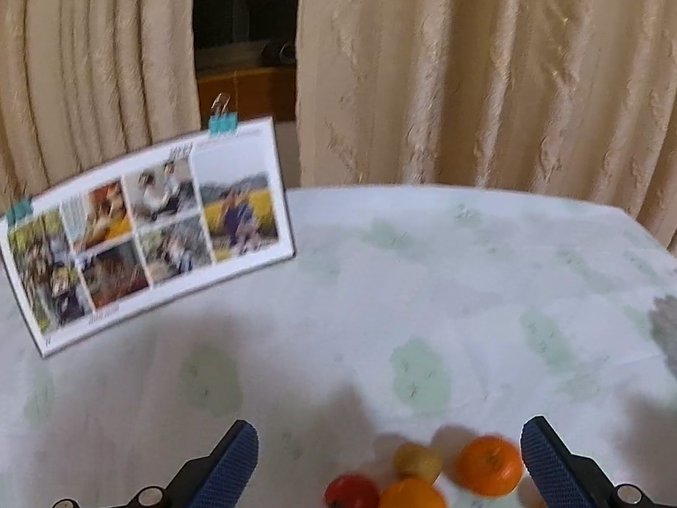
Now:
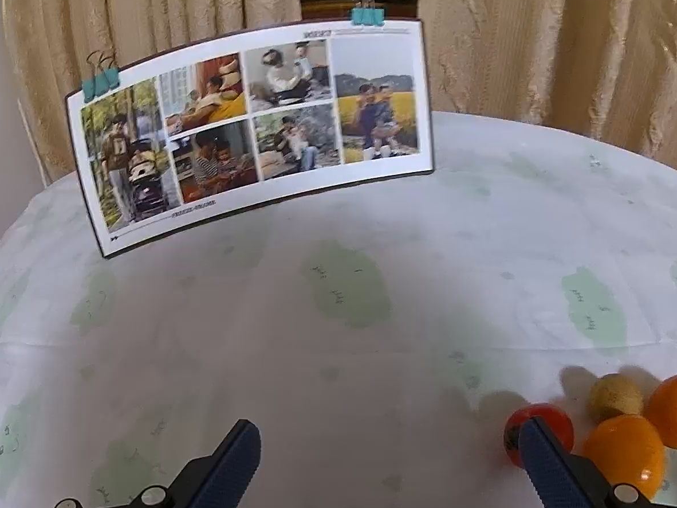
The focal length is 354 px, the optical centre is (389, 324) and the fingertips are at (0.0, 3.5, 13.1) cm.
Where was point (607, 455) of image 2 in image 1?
out of view
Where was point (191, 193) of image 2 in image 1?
[100, 301]
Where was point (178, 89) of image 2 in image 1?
[77, 215]
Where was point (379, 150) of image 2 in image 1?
[244, 245]
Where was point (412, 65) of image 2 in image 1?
[265, 163]
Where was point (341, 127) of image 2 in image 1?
[209, 232]
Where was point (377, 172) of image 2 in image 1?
[245, 265]
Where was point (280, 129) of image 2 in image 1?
[160, 242]
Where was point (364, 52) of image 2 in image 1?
[221, 161]
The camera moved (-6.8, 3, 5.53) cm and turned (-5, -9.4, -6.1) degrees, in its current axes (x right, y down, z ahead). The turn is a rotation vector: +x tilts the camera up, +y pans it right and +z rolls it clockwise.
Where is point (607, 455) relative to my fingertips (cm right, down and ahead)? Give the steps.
Match in image 1: out of view, so can't triangulate
Depth by eye ≈ 10.9 cm
Right of the camera ≈ 8.3 cm
Down from the camera ≈ 5.0 cm
From the fingertips = (right, down, depth) − fingertips = (8.3, 5.0, 10.9) − (0.0, 3.5, 13.1) = (8.3, 1.5, -2.2) cm
Would closing now pinch that exact spot? no
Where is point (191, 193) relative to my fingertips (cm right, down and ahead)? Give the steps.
Match in image 1: (100, 301)
Lens distortion: too large to triangulate
Depth by eye ≈ 22.2 cm
Right of the camera ≈ -15.0 cm
Down from the camera ≈ -9.9 cm
From the fingertips = (right, down, depth) − fingertips = (-15.0, -9.9, 22.2) − (0.0, 3.5, 13.1) = (-15.0, -13.4, 9.1) cm
Would closing now pinch that exact spot? no
